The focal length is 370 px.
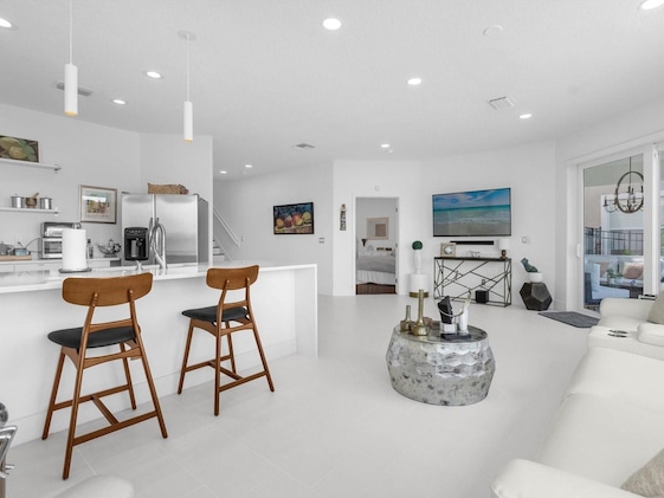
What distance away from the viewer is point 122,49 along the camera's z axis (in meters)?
3.21

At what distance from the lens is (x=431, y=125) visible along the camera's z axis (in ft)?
17.3

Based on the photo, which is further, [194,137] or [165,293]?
[194,137]

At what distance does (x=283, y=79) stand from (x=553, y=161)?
467cm

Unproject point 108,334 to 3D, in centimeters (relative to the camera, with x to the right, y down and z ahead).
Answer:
(-127, 49, 217)

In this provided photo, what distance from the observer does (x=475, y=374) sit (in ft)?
8.27

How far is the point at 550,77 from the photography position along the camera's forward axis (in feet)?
11.9

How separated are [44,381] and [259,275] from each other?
1700 millimetres

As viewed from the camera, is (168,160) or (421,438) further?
(168,160)

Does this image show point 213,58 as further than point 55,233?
No

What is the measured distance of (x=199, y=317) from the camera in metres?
2.72

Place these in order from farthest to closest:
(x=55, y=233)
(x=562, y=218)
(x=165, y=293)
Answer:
(x=562, y=218), (x=55, y=233), (x=165, y=293)

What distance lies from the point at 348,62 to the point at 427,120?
6.51 ft

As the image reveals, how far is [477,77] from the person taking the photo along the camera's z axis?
367 cm

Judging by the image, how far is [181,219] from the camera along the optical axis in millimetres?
5246

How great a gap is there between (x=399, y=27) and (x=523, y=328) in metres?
3.89

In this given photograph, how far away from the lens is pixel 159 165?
570 cm

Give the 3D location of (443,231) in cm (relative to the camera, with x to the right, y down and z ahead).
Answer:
(221, -35, 726)

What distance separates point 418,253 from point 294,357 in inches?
172

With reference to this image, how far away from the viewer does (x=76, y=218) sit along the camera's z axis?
5109 mm

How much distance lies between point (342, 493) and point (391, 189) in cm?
651

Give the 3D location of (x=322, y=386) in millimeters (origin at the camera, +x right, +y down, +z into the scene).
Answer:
(-71, 1095, 2970)

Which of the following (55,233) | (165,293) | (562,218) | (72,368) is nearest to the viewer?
(72,368)
